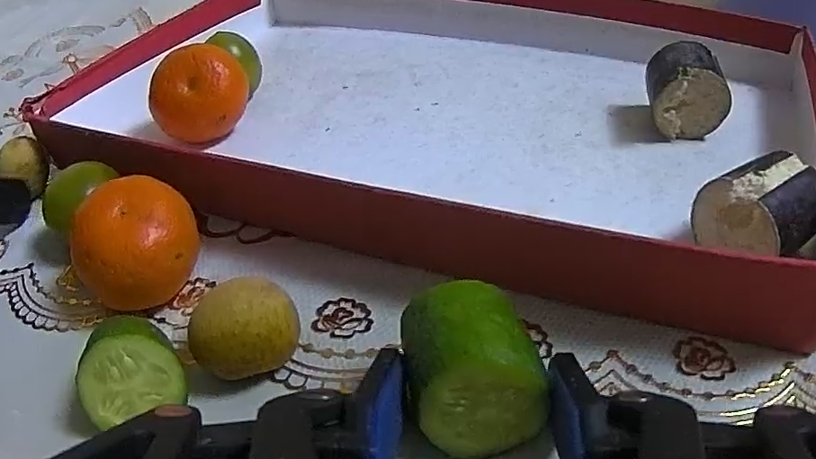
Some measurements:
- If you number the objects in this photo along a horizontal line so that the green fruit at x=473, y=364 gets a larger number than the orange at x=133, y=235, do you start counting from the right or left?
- Left
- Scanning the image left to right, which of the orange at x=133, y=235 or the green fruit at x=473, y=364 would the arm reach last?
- The green fruit
